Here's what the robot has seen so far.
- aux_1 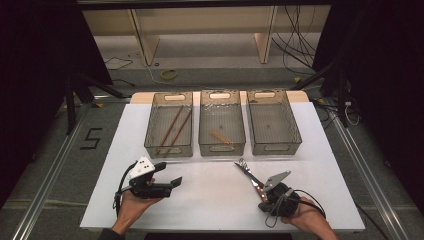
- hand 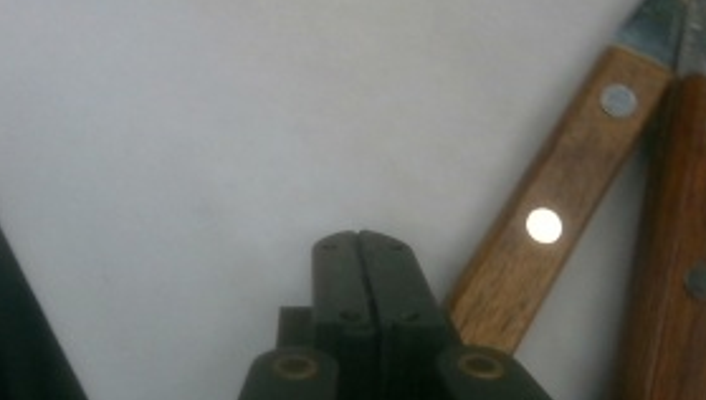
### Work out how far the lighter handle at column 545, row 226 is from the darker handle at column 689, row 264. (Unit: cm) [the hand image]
2.6 cm.

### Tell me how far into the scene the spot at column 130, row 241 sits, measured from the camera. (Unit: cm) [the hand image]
11.7 cm.

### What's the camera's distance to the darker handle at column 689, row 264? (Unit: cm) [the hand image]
10.4 cm.

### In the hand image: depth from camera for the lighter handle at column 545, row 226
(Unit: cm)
10.8 cm.

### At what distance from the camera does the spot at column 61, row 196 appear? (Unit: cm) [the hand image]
12.0 cm.

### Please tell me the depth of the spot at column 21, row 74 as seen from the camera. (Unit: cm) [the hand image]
12.8 cm.

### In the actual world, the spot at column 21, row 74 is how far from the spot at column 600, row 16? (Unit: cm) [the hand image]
13.2 cm.

